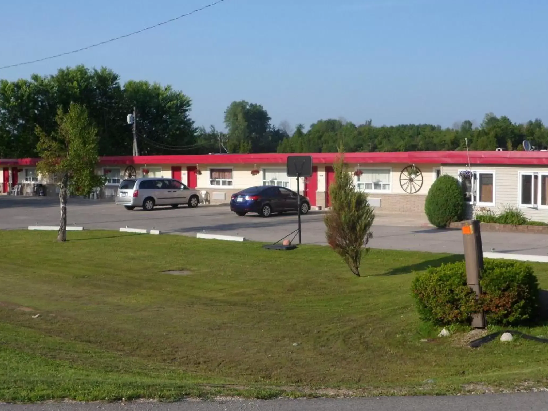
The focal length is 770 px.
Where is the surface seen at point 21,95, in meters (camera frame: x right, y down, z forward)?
(-22.41, -9.71, 68.25)

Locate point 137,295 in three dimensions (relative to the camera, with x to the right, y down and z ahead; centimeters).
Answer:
(-298, 197, 1676)

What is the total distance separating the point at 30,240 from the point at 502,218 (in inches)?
652

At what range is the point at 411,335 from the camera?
474 inches

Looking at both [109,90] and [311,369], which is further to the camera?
[109,90]

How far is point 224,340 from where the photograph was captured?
1237 cm

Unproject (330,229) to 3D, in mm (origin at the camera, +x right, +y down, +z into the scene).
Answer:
(1295, 566, 17938)

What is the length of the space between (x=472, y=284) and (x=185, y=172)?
35.9 meters

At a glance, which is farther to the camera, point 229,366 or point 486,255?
point 486,255

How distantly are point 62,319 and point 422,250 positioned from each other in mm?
11036

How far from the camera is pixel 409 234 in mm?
26050

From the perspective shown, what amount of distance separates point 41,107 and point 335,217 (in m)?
57.5

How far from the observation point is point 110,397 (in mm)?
6656

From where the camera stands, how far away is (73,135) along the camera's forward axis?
2504 centimetres

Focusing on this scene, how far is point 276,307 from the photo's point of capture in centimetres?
1520

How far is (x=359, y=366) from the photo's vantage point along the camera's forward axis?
10520 mm

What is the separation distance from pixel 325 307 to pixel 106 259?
936 centimetres

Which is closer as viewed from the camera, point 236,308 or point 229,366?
point 229,366

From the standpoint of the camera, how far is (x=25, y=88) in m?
68.0

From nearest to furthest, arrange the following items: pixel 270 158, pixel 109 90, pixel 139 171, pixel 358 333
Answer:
1. pixel 358 333
2. pixel 270 158
3. pixel 139 171
4. pixel 109 90

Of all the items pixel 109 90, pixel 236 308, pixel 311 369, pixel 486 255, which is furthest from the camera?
pixel 109 90

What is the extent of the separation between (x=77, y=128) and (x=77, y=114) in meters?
0.51

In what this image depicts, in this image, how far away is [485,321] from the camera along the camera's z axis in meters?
11.5
